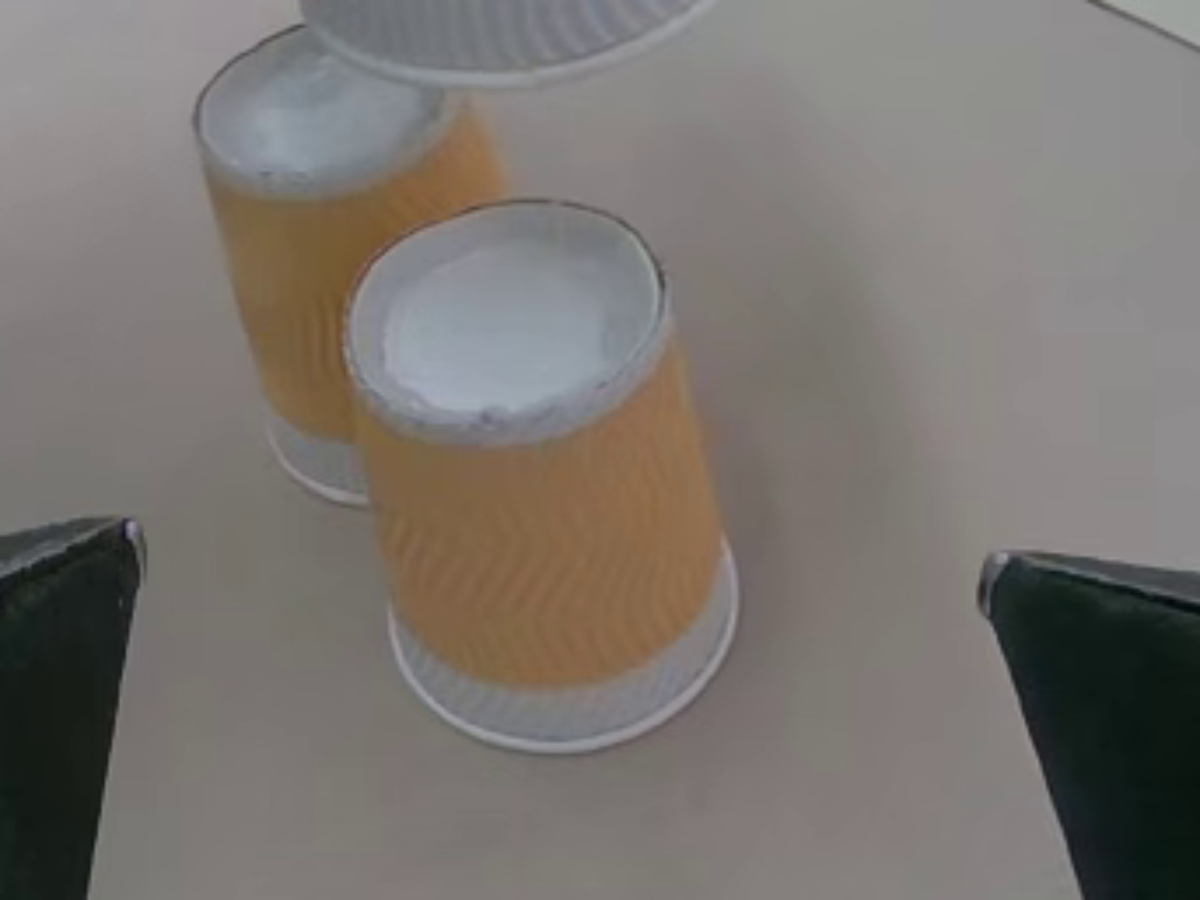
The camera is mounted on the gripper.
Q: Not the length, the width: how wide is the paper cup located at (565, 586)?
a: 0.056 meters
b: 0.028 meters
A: a
